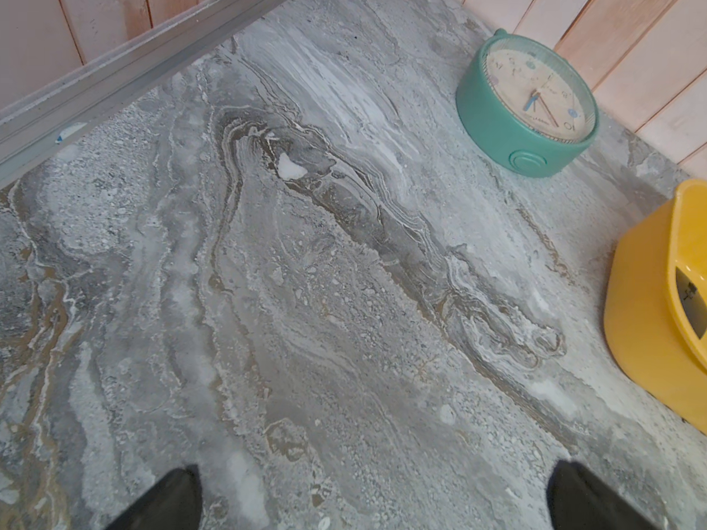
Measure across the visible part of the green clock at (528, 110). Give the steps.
True size: about 11.3 cm
Edge pixels: (474, 56), (575, 156)
Size in pixels = sqrt((575 - 474)^2 + (156 - 56)^2) = 142 px
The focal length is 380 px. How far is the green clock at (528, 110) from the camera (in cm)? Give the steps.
Distance from the camera = focal length * true size / size in pixels = 380 * 11.3 / 142 = 30.2 cm
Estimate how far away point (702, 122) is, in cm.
41.3
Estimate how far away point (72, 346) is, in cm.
17.6
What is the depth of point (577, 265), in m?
0.300
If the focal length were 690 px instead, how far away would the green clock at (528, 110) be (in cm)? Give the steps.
Distance from the camera = focal length * true size / size in pixels = 690 * 11.3 / 142 = 54.9 cm
